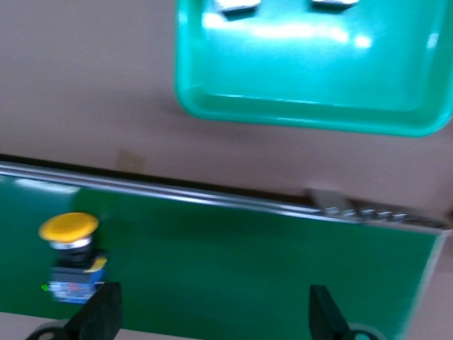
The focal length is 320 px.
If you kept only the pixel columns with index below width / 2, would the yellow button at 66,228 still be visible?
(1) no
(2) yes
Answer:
(2)
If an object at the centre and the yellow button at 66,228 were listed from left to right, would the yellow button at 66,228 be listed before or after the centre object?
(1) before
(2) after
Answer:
(1)
